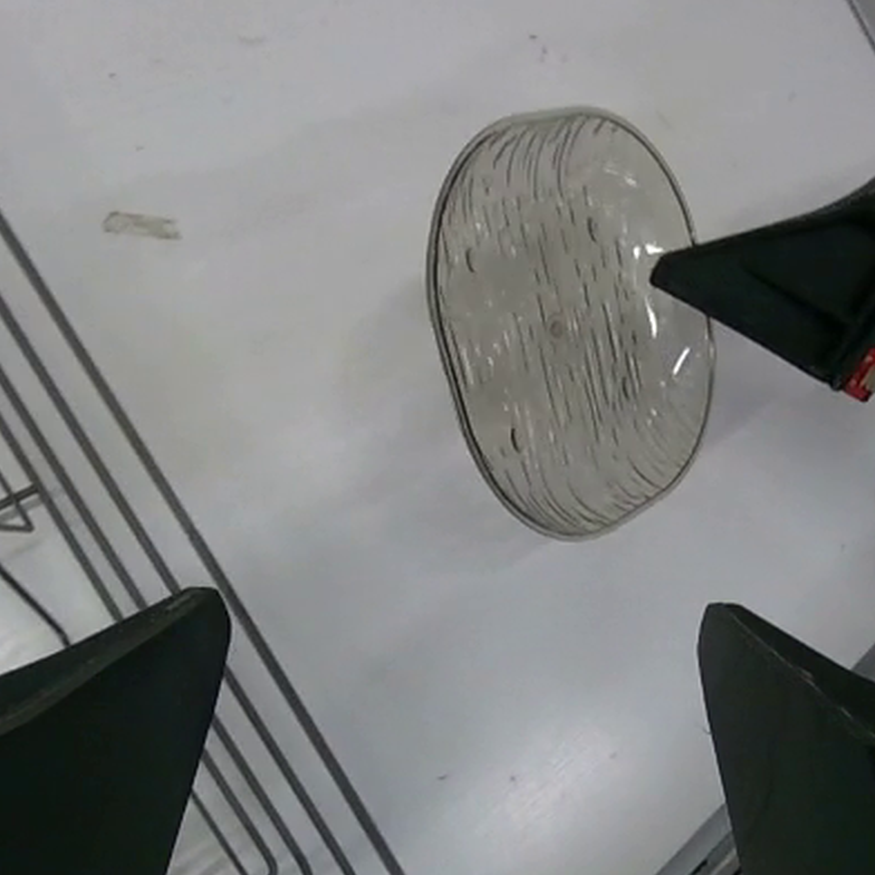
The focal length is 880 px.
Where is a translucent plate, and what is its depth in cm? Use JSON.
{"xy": [579, 369], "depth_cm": 31.2}
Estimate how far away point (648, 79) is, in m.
0.534
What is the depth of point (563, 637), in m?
0.435
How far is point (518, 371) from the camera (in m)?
0.290
